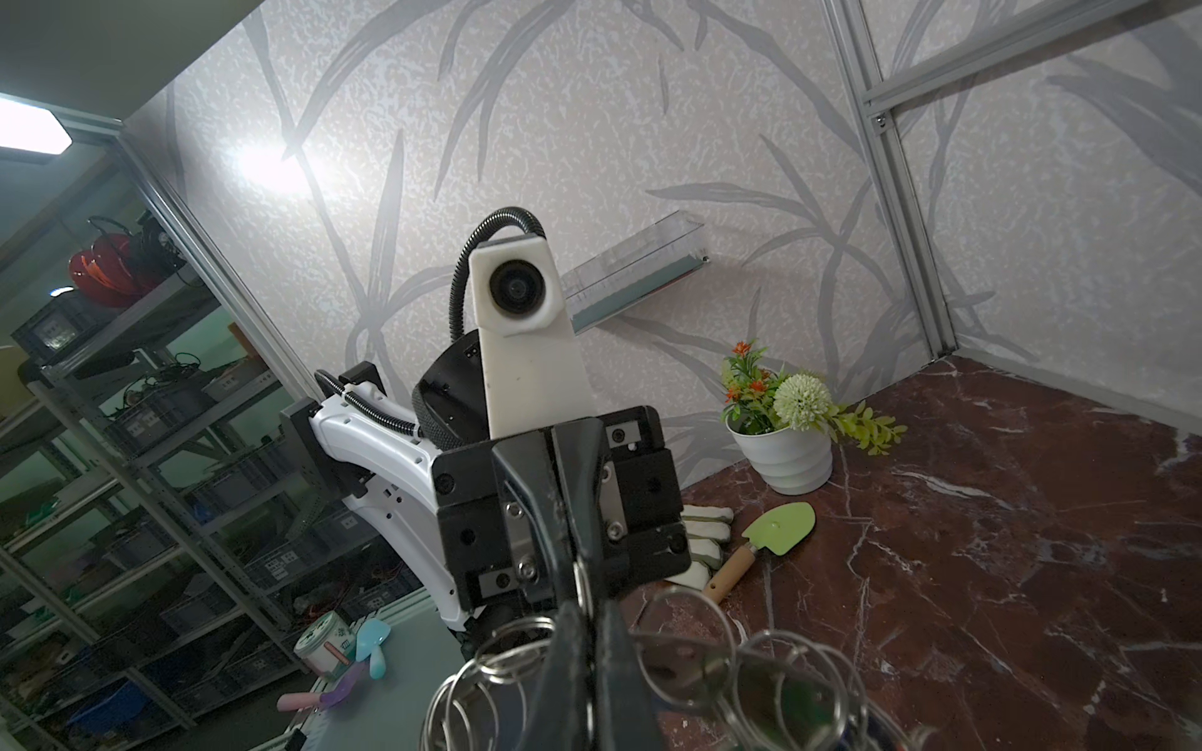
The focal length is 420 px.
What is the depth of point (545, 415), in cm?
19.0
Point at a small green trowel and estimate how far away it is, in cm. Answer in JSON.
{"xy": [782, 527], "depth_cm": 56.0}
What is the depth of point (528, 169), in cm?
68.3
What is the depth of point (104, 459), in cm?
213.9
